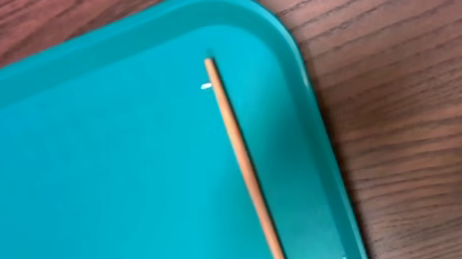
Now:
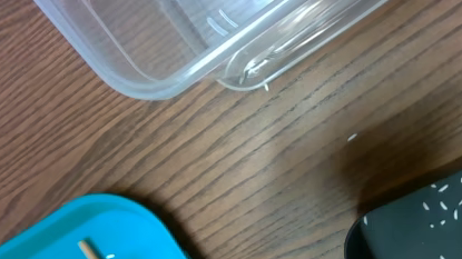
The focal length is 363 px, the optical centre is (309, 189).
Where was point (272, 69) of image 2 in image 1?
out of view
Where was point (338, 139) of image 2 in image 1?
out of view
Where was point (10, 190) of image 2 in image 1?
out of view
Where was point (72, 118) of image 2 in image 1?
out of view
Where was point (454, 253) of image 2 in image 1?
out of view
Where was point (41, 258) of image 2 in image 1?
[115, 72]
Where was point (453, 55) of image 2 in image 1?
out of view
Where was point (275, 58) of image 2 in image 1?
out of view
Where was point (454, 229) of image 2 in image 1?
out of view
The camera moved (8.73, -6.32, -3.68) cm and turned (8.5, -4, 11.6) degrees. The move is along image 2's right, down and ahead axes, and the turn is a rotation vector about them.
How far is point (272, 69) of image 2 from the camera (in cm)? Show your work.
In image 1: out of view, so can't triangulate
Estimated depth: about 21.0 cm
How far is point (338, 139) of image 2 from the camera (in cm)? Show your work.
In image 1: out of view, so can't triangulate
Estimated depth: about 21.9 cm
